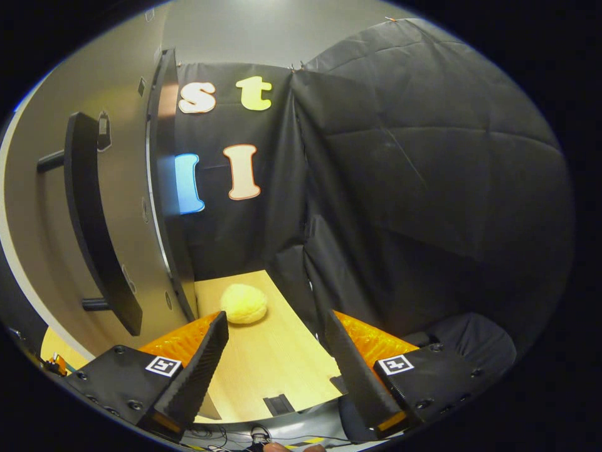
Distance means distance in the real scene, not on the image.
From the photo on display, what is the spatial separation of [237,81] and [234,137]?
38.7 centimetres

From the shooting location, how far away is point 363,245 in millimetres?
731

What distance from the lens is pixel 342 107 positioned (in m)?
0.616

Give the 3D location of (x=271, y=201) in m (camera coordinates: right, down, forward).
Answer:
(-0.145, -0.139, 0.997)

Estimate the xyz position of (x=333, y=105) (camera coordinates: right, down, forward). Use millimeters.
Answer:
(145, -533, 648)

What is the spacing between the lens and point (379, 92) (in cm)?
45.6

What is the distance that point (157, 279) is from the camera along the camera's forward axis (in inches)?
10.62

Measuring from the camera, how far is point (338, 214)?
814 millimetres

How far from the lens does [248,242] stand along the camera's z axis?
38.84 inches

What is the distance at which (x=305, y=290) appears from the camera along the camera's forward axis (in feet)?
3.398

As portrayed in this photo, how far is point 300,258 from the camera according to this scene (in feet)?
3.409

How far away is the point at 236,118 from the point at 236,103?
0.101 metres

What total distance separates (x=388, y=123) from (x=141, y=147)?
0.610 m

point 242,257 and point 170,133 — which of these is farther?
point 242,257

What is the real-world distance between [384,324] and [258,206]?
0.845 m

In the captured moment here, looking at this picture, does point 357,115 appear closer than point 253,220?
Yes

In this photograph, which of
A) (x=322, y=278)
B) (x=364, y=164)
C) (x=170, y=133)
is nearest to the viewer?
(x=170, y=133)
